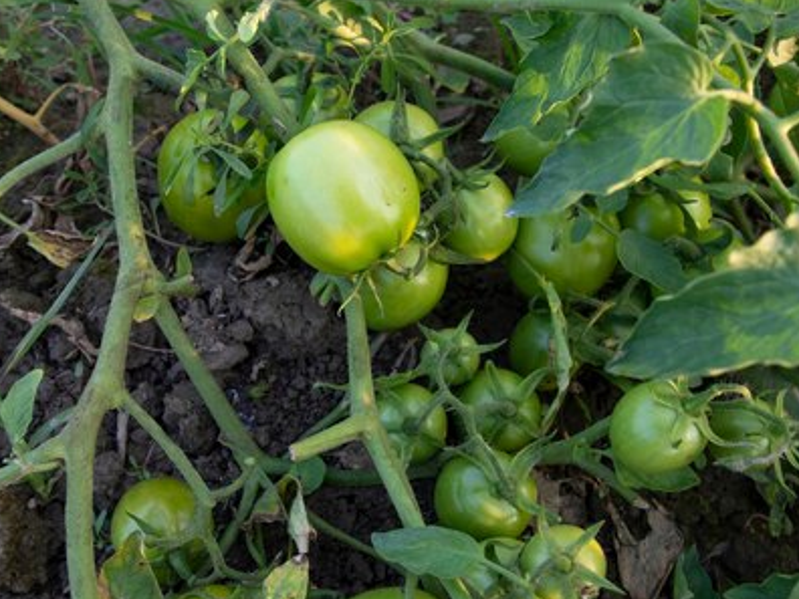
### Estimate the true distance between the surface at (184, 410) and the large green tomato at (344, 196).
Roughly 16.2cm

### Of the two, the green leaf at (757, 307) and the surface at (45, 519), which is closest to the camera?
The green leaf at (757, 307)

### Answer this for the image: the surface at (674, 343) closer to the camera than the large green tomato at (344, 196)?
Yes

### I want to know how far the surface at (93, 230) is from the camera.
Roughly 70.5cm

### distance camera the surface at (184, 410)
Roughly 65.9cm

